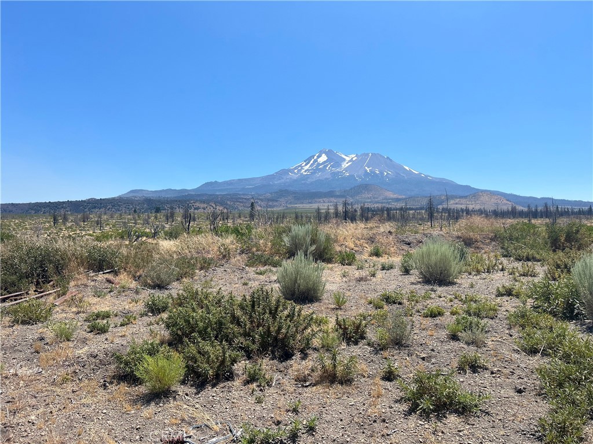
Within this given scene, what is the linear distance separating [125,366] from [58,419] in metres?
0.80

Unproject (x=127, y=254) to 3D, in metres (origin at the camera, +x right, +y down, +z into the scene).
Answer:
(-5.01, 0.95, 9.77)

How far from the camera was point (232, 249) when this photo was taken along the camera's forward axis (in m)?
12.9

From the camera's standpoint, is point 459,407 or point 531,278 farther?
point 531,278

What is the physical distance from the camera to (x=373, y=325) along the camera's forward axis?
17.7ft

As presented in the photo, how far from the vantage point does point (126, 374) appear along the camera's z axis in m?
3.89

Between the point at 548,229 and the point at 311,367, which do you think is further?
the point at 548,229

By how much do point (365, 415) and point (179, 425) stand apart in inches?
67.3

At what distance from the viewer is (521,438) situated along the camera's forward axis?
8.73 feet

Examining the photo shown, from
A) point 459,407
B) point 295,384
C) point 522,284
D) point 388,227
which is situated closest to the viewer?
point 459,407

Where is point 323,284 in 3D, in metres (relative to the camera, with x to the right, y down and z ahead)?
(0.59, 1.38, 7.24)

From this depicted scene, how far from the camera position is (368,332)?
5.06 meters

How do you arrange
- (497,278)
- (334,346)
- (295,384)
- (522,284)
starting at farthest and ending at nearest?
(497,278) > (522,284) > (334,346) > (295,384)

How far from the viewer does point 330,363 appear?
3811 millimetres

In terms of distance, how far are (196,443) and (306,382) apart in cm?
136

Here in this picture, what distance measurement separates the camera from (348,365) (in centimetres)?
374

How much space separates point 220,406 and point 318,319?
2.53 meters

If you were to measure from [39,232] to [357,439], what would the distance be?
442 inches

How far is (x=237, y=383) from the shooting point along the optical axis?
12.1 ft

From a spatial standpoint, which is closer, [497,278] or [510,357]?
[510,357]

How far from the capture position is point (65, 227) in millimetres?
46438

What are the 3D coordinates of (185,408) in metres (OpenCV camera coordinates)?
(-1.09, 1.83, 3.23)

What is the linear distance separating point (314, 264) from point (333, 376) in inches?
163
